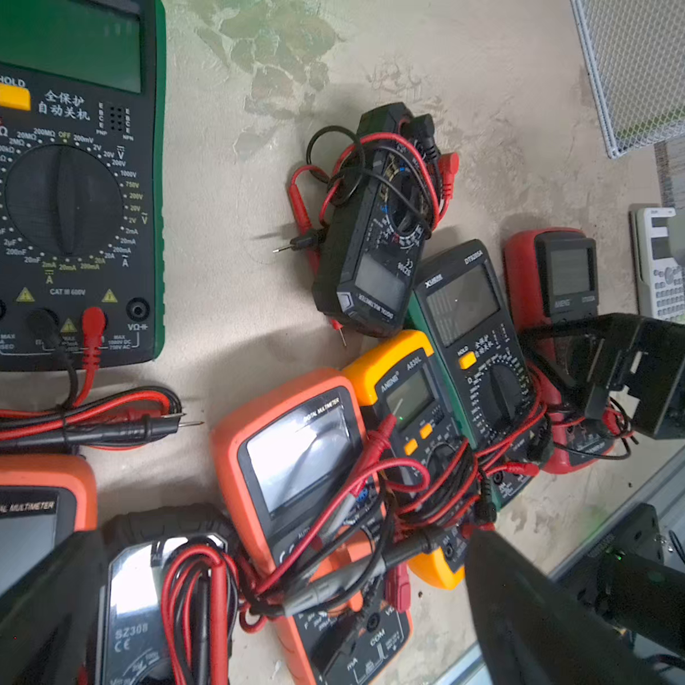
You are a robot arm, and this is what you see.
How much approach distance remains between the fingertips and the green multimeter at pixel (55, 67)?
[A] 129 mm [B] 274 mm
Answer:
A
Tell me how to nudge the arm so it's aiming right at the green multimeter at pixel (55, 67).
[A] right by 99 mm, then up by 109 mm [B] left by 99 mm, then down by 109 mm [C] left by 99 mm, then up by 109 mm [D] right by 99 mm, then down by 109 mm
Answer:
C
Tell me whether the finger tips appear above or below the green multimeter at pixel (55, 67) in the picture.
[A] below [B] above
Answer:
A
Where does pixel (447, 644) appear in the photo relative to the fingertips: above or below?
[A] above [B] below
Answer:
B
